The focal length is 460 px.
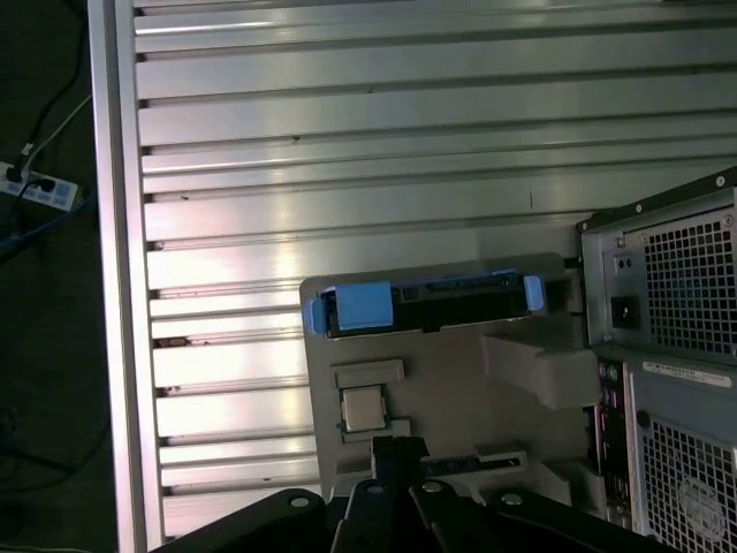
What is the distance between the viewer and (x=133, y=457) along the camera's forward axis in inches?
14.49

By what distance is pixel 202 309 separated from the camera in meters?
0.375

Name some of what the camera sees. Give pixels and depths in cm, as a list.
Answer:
- disk [426, 304]: 22.2 cm
- slatted metal table [347, 138]: 38.4 cm
- small processor chip [365, 406]: 35.6 cm

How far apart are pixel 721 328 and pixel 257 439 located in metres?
0.326

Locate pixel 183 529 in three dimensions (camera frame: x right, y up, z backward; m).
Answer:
(-0.147, -0.200, -0.365)

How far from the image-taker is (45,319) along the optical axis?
118.3cm

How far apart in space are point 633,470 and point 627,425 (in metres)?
0.030

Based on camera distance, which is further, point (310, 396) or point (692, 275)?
point (310, 396)

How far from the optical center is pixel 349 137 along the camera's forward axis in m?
0.385

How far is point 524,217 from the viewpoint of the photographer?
0.384m

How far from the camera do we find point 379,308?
21.6 cm

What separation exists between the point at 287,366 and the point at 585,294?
254mm

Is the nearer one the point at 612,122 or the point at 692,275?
the point at 692,275

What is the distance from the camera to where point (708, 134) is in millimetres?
392

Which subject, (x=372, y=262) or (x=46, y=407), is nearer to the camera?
(x=372, y=262)

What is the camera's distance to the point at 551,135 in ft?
1.271

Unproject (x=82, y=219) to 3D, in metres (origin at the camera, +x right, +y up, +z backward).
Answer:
(-0.753, 0.165, -1.203)

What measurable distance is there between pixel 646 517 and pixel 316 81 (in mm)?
410
